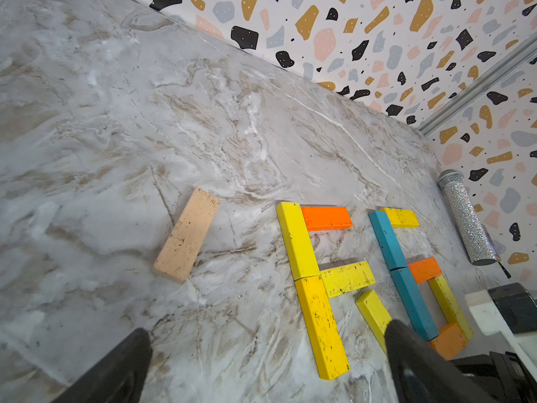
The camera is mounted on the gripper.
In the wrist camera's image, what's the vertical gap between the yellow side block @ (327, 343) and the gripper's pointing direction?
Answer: Down by 12.5 cm
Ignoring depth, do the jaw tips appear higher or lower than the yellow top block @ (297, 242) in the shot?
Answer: Lower
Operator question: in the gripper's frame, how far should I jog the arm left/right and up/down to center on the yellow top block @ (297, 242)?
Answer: Right by 4.5 cm and down by 6.5 cm
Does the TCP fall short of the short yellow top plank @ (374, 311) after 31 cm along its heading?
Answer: No
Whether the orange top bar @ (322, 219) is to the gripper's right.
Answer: Yes
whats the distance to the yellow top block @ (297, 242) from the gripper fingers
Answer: About 17.7 cm
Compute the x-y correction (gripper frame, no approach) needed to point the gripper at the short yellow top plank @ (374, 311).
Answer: Right by 13.9 cm and down by 13.9 cm
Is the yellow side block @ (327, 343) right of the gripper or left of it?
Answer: Right
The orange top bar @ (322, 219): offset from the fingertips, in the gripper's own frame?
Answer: Right by 8.5 cm, down by 6.1 cm and forward by 20.4 cm
